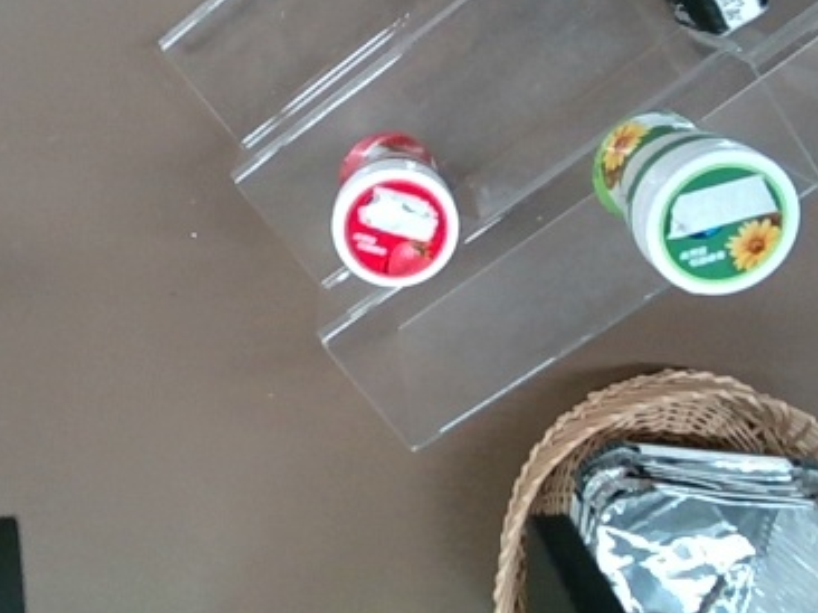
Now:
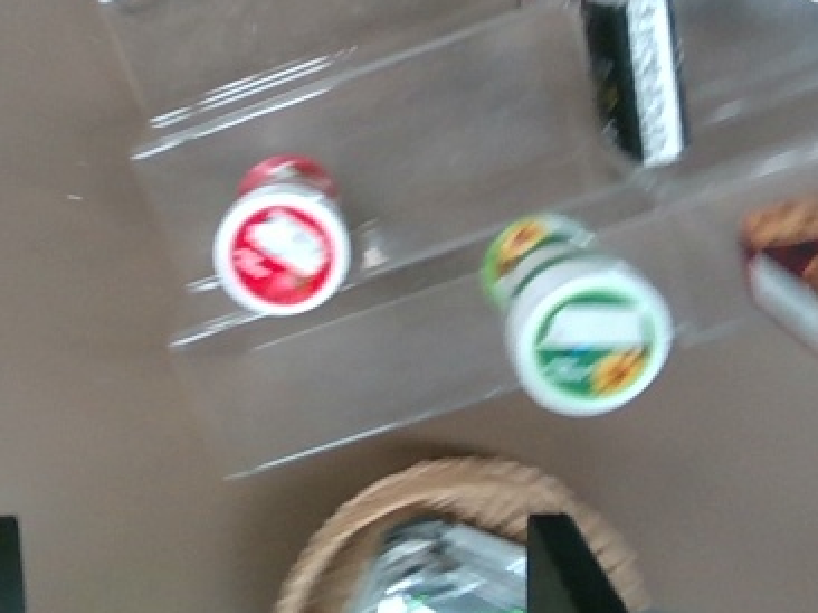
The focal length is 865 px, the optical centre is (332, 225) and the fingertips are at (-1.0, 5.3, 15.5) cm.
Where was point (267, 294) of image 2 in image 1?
[394, 269]
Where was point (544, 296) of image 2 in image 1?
[657, 190]
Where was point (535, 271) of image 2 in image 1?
[643, 170]
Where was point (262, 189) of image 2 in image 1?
[360, 172]
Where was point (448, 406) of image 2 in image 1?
[602, 325]
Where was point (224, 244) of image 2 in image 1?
[341, 235]
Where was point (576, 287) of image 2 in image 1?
[687, 171]
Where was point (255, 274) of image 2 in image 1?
[378, 253]
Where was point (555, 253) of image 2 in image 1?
[659, 147]
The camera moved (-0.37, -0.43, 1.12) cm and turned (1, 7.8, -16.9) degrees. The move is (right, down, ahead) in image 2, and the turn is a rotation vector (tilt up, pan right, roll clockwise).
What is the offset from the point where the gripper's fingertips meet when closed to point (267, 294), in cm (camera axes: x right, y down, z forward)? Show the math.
Match in image 1: (394, 269)
Lens distortion: small, but the point shifts too little to triangulate reliably
Depth by eye ≈ 36.9 cm
Right of the camera = (x − centre x) × depth ÷ focal length = (267 − 332) × 36.9 ÷ 865 = -2.8 cm
Down from the camera = (y − centre y) × depth ÷ focal length = (294 − 225) × 36.9 ÷ 865 = 2.9 cm
From the fingertips = (right, down, depth) − fingertips = (-2.8, 2.9, 36.9) − (-1.0, 5.3, 15.5) = (-1.8, -2.4, 21.4) cm
If I closed now, would that point be between the fingertips? no
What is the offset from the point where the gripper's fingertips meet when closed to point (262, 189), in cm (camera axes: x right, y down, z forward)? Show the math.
Match in image 1: (360, 172)
Lens distortion: small, but the point shifts too little to triangulate reliably
Depth by eye ≈ 36.8 cm
Right of the camera = (x − centre x) × depth ÷ focal length = (262 − 332) × 36.8 ÷ 865 = -3.0 cm
Down from the camera = (y − centre y) × depth ÷ focal length = (189 − 225) × 36.8 ÷ 865 = -1.5 cm
From the fingertips = (right, down, depth) − fingertips = (-3.0, -1.5, 36.8) − (-1.0, 5.3, 15.5) = (-2.0, -6.8, 21.3) cm
If I closed now, would that point be between the fingertips? no
